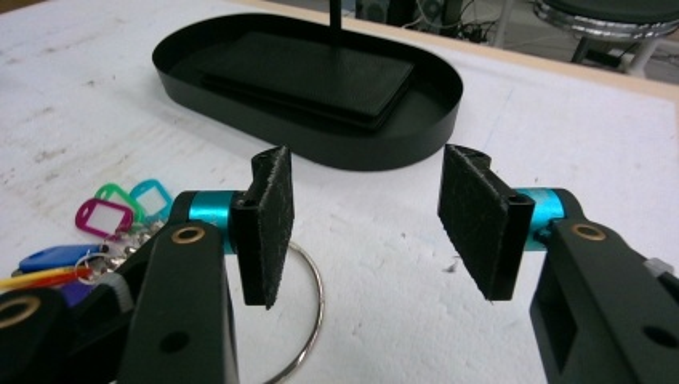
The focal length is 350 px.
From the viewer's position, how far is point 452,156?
0.11 metres

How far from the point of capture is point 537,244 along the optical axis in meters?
0.08

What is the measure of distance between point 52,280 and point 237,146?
0.14 meters

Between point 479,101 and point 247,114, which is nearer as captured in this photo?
point 247,114

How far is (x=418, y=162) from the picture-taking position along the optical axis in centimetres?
25.1

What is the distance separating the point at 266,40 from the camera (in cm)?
35.6

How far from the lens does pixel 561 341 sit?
7.1 centimetres

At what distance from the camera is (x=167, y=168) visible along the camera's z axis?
0.25 metres

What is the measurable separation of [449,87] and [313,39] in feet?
0.52

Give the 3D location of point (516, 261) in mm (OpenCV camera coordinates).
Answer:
(42, 16, 81)

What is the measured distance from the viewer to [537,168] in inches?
9.60

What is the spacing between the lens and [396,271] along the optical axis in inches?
7.47

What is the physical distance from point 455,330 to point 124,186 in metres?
0.23

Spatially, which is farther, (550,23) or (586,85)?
(550,23)

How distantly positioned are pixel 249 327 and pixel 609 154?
10.73 inches

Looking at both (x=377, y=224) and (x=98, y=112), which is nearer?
(x=377, y=224)

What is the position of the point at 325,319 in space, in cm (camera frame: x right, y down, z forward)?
(-0.7, 6.3, 17.2)
